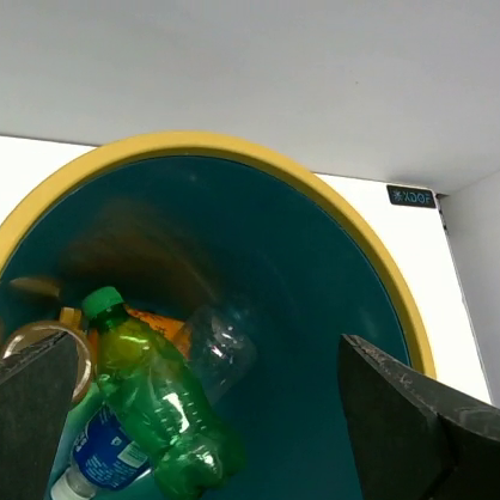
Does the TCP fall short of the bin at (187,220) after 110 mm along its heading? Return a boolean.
true
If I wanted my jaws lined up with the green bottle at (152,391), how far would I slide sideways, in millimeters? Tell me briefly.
Close to 42 mm left.
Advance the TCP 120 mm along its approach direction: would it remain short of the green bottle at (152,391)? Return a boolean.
false
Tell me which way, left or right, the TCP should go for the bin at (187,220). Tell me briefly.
Left for the bin at (187,220).
